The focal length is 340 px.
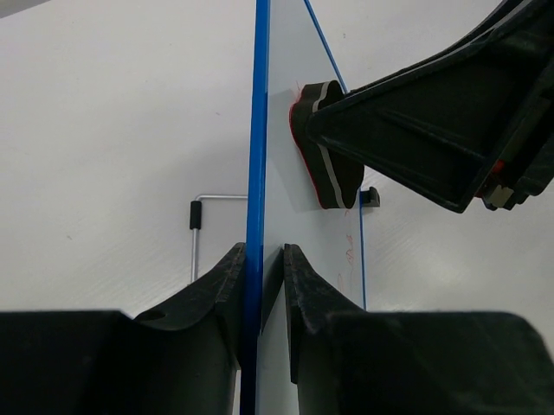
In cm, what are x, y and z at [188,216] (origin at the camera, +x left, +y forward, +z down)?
(8.6, 32.1, 0.4)

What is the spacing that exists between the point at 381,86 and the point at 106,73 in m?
0.315

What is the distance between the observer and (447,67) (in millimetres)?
130

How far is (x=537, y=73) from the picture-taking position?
115 millimetres

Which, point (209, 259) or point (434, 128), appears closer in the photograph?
point (434, 128)

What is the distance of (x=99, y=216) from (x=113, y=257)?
4.1cm

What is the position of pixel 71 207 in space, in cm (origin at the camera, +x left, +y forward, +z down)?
(19.2, 31.0, -0.4)

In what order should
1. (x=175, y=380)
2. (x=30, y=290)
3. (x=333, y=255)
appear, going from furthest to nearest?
(x=30, y=290), (x=333, y=255), (x=175, y=380)

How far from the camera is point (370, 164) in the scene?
6.15 inches

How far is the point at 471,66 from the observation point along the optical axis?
12.7 centimetres

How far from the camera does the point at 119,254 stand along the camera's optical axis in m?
0.305

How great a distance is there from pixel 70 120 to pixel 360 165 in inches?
11.48

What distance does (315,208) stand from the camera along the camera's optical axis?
7.80 inches

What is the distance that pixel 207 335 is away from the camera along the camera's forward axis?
6.5cm

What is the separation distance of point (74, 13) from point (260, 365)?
419mm

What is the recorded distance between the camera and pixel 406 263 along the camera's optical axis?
337 mm

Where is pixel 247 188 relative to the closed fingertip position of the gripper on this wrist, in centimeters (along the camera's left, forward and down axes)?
(2.6, 18.6, -4.0)

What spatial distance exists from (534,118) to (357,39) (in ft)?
1.053

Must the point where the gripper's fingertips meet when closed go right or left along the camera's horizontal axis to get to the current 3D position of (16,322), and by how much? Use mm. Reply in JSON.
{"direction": "left", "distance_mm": 20}

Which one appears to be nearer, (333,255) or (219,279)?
(219,279)

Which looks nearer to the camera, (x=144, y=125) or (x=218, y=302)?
(x=218, y=302)

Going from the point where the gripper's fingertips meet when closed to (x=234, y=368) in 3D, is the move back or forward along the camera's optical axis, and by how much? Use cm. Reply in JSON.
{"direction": "back", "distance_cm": 5.0}

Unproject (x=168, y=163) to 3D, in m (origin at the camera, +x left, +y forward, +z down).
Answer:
(0.109, 0.332, -0.048)

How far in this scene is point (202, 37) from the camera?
14.68 inches

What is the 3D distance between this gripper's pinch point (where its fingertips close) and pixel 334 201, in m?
0.061

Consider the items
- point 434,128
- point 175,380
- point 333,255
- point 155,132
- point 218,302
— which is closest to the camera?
point 175,380

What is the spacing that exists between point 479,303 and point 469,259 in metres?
0.044
